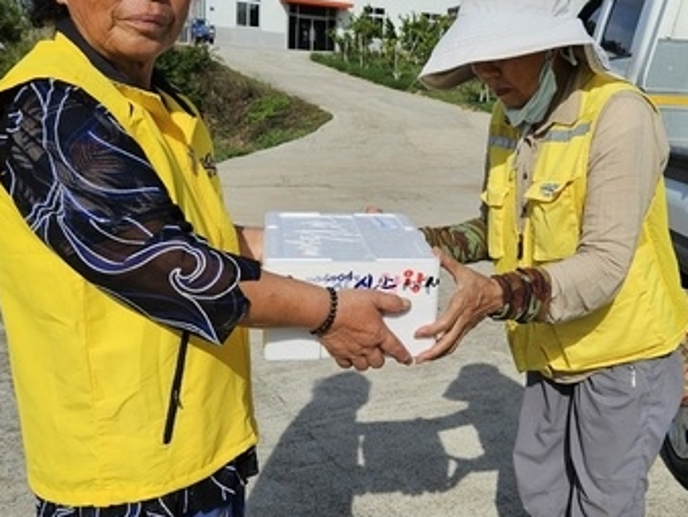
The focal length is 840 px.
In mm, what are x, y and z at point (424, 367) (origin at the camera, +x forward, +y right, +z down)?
(4862, 472, 635)

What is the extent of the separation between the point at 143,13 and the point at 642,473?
1582mm

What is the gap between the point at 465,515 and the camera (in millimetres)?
3183

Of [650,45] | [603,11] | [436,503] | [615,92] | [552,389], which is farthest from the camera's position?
[603,11]

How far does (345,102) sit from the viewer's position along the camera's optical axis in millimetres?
24771

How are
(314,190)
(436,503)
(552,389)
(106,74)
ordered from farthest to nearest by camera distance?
(314,190) > (436,503) > (552,389) > (106,74)

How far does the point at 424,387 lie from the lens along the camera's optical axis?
4.52m

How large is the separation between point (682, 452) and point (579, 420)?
1433mm

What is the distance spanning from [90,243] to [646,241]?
1.29 m

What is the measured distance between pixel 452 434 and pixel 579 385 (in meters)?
1.87

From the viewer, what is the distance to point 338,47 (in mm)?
44510

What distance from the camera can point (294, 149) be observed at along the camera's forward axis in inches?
670

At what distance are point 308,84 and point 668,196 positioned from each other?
87.2 feet

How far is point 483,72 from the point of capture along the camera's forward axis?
1.95m

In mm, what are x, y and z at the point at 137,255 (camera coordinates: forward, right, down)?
(1320, -311, -5)

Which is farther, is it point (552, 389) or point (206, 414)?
point (552, 389)

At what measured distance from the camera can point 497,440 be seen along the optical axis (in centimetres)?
385

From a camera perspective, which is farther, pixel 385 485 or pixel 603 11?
pixel 603 11

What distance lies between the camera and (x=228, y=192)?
1172 cm

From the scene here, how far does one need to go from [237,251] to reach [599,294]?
789 mm

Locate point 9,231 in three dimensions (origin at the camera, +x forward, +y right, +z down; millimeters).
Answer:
(1406, -529, -44)

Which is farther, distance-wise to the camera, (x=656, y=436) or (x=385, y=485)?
(x=385, y=485)

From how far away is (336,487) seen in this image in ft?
11.2
